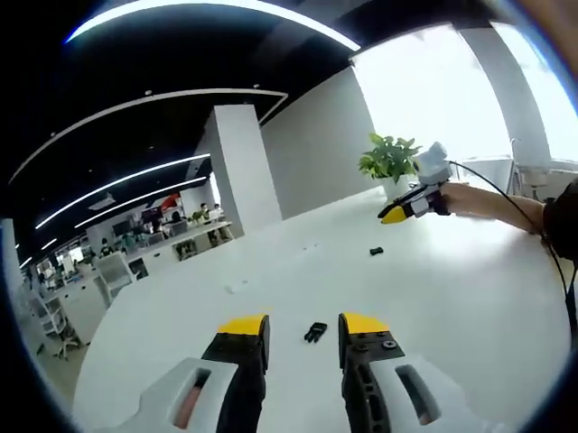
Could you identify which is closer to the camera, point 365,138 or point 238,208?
point 365,138

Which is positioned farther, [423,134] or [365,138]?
[365,138]

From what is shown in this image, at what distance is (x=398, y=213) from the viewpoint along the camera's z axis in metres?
0.331

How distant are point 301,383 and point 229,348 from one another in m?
0.131

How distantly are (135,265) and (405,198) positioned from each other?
2.541 m

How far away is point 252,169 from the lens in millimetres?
3544

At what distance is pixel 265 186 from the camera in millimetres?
3728

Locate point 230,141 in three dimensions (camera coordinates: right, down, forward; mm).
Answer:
(-1248, -1596, 3251)

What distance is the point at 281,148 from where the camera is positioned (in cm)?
402.0

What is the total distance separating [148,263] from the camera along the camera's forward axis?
169.8 cm

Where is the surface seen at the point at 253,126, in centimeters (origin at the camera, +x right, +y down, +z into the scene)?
(-89.1, -204.0, 353.7)

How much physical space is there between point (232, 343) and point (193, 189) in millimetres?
5566

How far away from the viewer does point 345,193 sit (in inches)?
128.23

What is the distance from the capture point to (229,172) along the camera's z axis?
3.256 meters

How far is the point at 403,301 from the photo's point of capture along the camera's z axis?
218mm

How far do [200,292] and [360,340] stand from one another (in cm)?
43.9

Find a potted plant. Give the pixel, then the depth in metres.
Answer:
[388, 162], 0.866 metres

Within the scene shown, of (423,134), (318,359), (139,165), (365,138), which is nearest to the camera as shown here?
(318,359)

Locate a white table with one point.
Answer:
(470,289)
